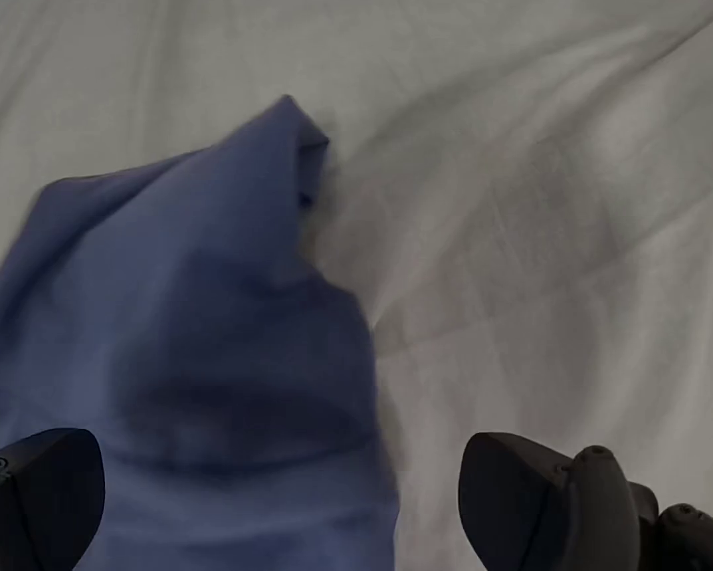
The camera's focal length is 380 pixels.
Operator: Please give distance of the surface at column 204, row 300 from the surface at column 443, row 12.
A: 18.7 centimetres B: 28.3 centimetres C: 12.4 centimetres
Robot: A: 18.7 centimetres
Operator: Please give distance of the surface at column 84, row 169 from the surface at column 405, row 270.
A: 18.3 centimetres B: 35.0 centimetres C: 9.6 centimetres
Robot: A: 18.3 centimetres
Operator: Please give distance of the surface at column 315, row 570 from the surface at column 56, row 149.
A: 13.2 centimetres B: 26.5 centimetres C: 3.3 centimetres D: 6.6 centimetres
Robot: B: 26.5 centimetres
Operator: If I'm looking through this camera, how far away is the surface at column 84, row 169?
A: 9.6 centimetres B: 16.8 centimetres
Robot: B: 16.8 centimetres
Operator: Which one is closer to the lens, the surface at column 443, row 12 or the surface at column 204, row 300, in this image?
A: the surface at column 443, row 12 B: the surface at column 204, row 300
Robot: B: the surface at column 204, row 300
